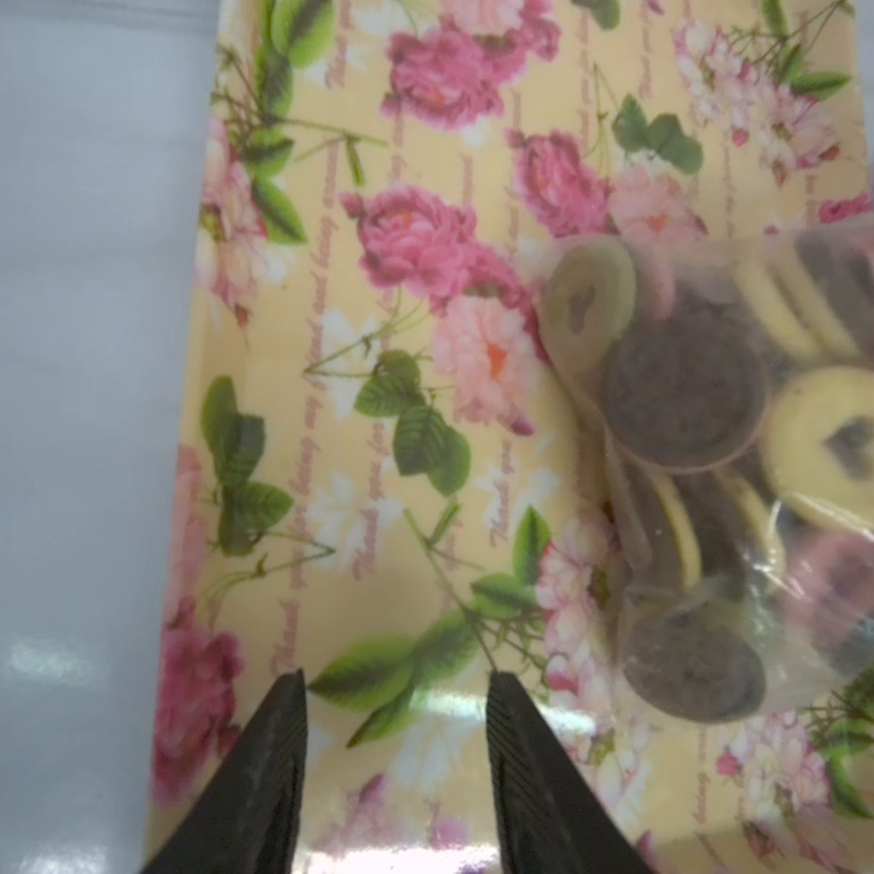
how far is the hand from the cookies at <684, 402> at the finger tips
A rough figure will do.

The cookies at <684, 402> are 8 centimeters away.

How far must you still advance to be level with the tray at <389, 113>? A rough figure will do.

Roughly 9 centimeters ahead of the tips.

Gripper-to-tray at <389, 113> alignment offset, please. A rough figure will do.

I'd say 0 centimeters left and 10 centimeters up.

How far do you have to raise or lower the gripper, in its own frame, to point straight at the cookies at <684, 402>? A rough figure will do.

You'd move 5 centimeters up.

